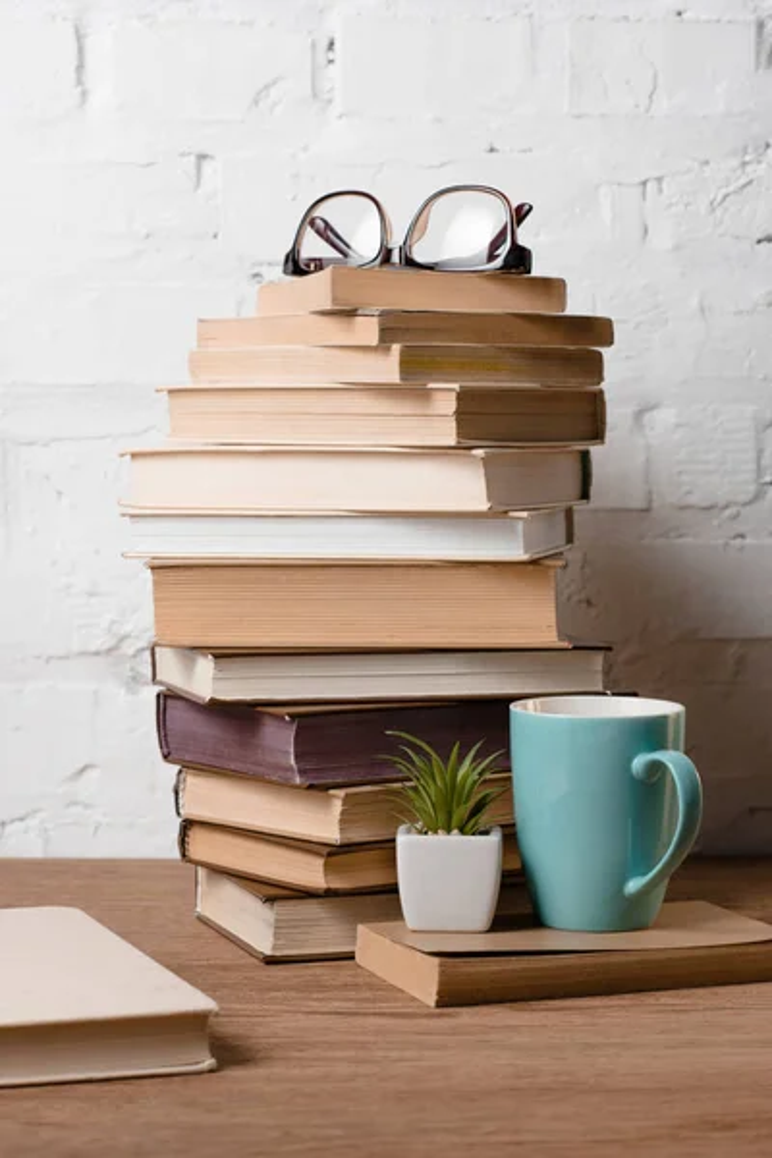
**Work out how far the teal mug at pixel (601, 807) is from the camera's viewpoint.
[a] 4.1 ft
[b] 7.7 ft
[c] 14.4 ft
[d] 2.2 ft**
[a]

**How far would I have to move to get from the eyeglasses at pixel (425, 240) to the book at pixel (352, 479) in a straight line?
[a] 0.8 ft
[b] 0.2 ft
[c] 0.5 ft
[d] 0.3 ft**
[c]

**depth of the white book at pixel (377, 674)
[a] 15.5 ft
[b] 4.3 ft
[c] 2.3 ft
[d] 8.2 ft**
[b]

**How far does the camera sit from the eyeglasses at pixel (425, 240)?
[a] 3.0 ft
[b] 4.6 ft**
[b]

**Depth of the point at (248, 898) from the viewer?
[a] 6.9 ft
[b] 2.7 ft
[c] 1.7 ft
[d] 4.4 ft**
[d]

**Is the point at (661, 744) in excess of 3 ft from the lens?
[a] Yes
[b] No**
[a]

